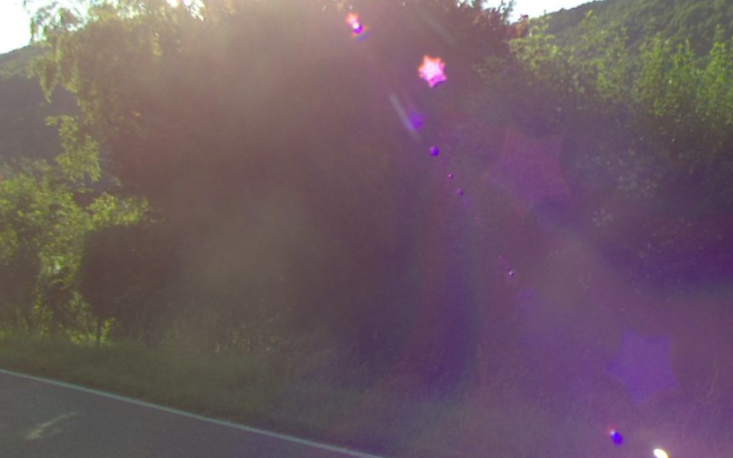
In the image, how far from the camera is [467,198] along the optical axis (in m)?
10.8

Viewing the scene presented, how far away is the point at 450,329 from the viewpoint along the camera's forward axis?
1253 cm

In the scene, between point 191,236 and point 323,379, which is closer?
point 323,379

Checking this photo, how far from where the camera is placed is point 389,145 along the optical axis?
1355 cm

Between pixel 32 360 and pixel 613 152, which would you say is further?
pixel 32 360

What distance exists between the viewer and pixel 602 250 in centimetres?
1050

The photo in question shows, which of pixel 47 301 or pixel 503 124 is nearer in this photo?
pixel 503 124

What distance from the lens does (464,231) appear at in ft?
40.7

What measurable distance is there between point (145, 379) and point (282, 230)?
6140 mm

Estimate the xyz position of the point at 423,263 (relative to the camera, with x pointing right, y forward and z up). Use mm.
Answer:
(814, 12521, -472)

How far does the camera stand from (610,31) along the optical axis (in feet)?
33.6

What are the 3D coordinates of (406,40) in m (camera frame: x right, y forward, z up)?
(0.65, 13.94, 2.84)

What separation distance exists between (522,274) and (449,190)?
201cm

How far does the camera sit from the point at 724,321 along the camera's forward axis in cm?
967

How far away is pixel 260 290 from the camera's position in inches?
682

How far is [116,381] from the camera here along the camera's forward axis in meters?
9.70

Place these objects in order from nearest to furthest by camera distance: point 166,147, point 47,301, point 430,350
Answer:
1. point 430,350
2. point 166,147
3. point 47,301

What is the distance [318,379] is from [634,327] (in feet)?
13.4

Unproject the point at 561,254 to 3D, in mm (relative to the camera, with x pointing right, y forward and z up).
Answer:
(2273, 10200, -287)

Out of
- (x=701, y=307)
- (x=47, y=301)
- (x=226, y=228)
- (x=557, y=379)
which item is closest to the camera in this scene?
(x=701, y=307)

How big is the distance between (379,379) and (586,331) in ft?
12.9

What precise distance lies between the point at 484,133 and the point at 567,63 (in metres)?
2.00

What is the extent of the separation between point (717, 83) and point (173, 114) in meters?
9.38
